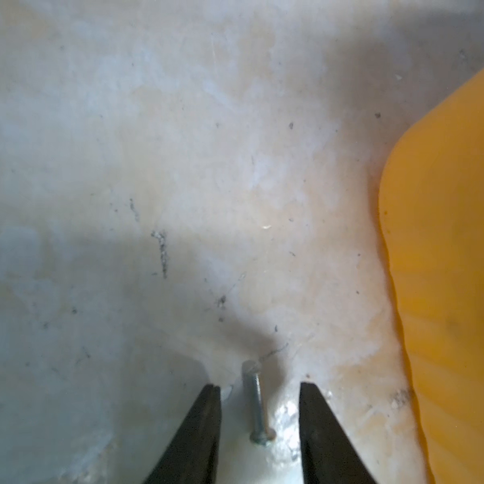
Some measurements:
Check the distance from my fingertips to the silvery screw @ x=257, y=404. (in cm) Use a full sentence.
Right now, the silvery screw @ x=257, y=404 is 0.9 centimeters from the gripper tips.

